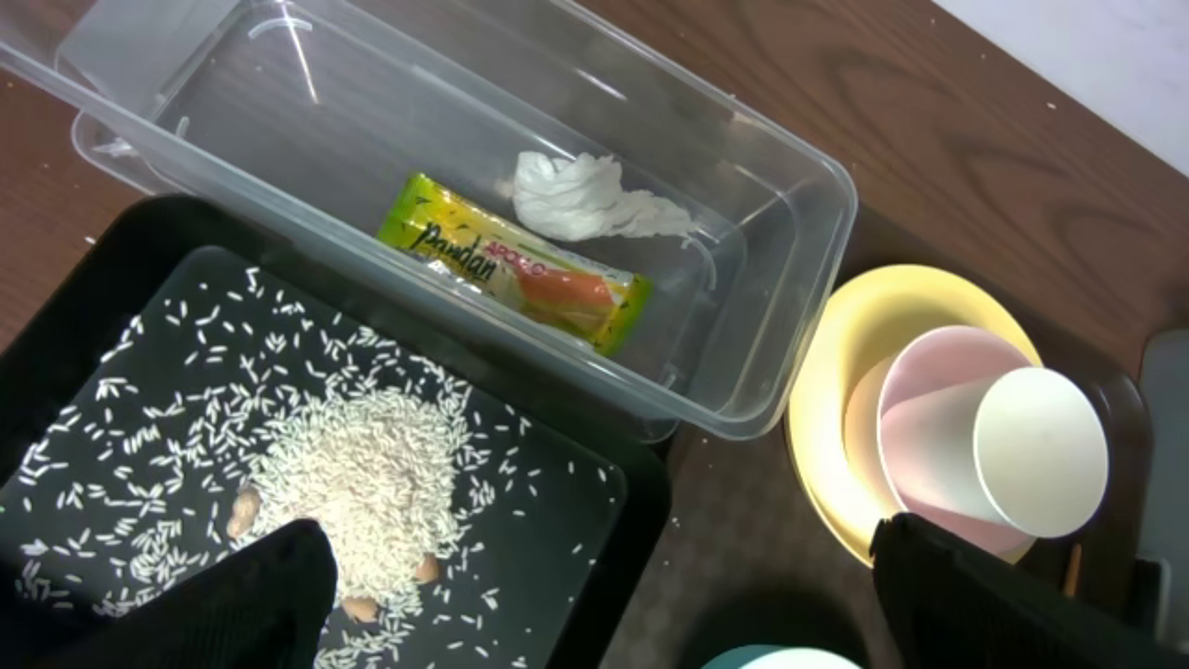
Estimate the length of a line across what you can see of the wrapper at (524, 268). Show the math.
True span ≈ 13.2 cm
Opposite edges: (395, 206), (632, 321)
Span in the image = √((632 − 395)² + (321 − 206)²) = 263 px
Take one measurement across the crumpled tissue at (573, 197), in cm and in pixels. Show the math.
True span ≈ 8.5 cm
Opposite edges: (511, 195), (671, 201)
Span in the image = √((671 − 511)² + (201 − 195)²) = 160 px
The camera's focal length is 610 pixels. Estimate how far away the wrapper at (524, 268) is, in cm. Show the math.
Distance from the camera = focal length × true span ÷ span in the image = 610 × 13.2 ÷ 263 = 30.6 cm
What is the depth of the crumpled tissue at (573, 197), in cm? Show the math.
Distance from the camera = focal length × true span ÷ span in the image = 610 × 8.5 ÷ 160 = 32.4 cm
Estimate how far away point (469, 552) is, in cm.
29.2
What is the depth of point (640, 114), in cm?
28.6
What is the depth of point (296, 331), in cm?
29.2
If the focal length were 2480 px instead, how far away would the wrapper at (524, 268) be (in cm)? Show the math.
Distance from the camera = focal length × true span ÷ span in the image = 2480 × 13.2 ÷ 263 = 124.5 cm
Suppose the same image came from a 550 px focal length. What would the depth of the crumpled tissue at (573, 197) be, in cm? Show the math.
Distance from the camera = focal length × true span ÷ span in the image = 550 × 8.5 ÷ 160 = 29.2 cm
